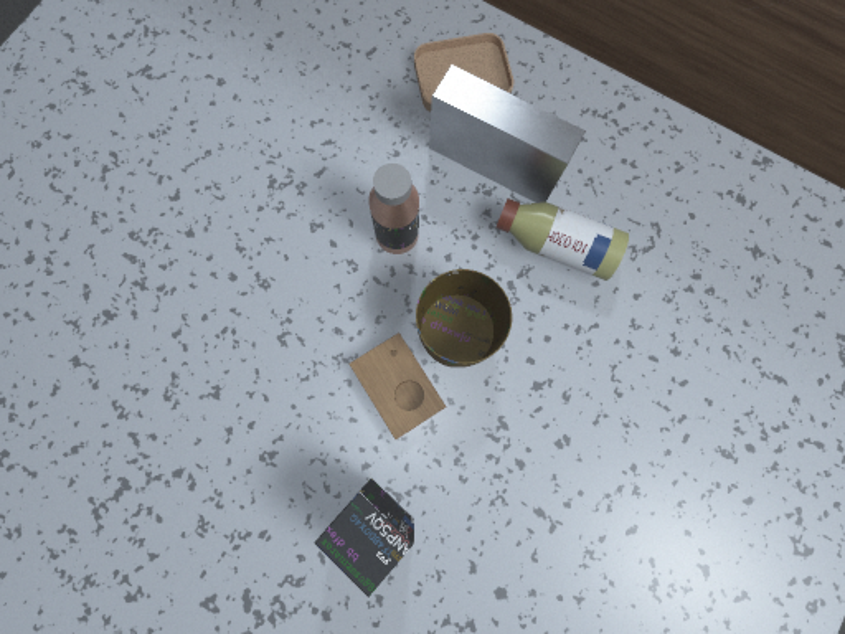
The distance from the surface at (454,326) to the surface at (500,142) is 17.0 centimetres.
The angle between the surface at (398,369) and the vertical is 90 degrees.
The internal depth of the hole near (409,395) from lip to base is 1.2 centimetres.
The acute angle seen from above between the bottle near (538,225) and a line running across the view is 22 degrees.
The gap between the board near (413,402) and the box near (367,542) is 4.0 centimetres.
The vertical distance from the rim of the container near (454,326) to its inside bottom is 6.7 centimetres.
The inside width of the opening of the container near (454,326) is 7.7 centimetres.
